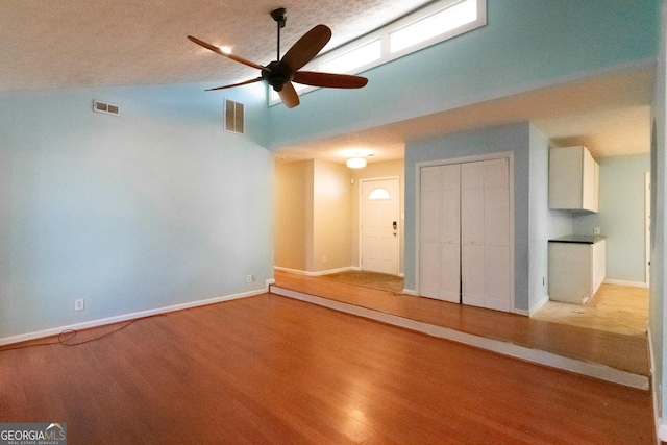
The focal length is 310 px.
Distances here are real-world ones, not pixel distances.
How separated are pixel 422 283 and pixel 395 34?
356 centimetres

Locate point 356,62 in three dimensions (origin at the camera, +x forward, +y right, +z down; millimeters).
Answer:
(4609, 349, -2390)

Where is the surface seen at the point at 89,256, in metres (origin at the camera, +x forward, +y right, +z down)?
(3.83, -3.03, 0.43)

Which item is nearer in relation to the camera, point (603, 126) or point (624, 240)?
point (603, 126)

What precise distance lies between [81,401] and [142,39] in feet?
9.26

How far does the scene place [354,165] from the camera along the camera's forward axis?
5.71 metres

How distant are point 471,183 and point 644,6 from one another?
230cm

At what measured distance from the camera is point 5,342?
10.9ft

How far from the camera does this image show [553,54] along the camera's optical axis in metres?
2.81

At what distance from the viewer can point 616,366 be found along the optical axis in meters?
2.59

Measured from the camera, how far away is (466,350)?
321 centimetres

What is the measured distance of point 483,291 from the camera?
168 inches

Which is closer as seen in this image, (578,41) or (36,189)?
(578,41)

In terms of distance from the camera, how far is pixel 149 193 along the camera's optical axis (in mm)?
4309

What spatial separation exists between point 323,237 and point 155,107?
3.87 meters

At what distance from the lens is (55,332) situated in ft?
11.8

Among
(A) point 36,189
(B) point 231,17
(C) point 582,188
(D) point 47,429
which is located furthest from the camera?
(C) point 582,188

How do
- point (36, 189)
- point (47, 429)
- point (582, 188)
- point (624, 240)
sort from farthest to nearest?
point (624, 240)
point (582, 188)
point (36, 189)
point (47, 429)

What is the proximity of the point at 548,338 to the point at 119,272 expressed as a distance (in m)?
5.13

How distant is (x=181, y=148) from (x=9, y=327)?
2862 millimetres

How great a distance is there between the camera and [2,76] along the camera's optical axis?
2.68 m

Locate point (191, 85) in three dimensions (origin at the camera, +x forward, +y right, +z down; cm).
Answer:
(470, -216, -207)

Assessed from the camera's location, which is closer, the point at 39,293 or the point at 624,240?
the point at 39,293
